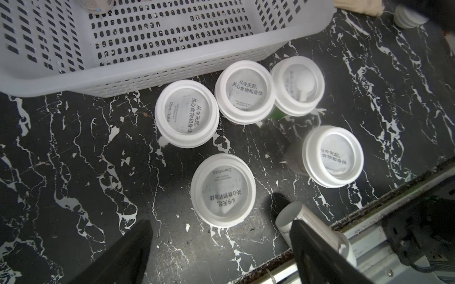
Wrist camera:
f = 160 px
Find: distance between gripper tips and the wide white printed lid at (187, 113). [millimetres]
Something like 119 millimetres.

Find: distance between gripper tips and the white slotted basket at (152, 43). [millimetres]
Something like 271 millimetres.

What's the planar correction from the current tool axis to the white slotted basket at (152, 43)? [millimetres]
You'd move 111 millimetres to the left and 100 millimetres up.

